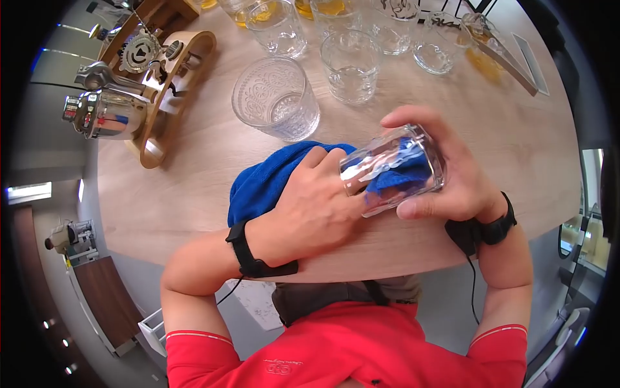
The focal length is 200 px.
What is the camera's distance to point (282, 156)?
230mm

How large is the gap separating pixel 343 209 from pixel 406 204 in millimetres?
59

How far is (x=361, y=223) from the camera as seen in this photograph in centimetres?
25.6

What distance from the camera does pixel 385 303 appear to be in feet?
1.131

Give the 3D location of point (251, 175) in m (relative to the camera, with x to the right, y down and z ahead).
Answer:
(-0.075, -0.021, 0.234)

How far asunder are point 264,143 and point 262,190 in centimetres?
7.9

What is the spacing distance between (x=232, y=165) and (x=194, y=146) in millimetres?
91

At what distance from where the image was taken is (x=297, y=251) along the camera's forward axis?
20.5cm

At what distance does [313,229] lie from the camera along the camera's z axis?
0.635 feet

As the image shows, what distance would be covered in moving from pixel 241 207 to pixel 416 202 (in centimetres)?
19.7

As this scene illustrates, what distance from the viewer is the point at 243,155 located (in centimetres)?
27.9

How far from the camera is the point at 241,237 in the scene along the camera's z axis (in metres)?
0.208

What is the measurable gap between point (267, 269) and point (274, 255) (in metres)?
0.027

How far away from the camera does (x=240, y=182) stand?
24.0 cm

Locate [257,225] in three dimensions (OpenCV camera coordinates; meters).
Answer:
(-0.062, 0.037, 0.214)

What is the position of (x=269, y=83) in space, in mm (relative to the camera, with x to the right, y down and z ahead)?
(-53, -131, 208)

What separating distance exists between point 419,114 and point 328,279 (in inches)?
9.65

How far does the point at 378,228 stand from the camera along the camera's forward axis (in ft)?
0.831
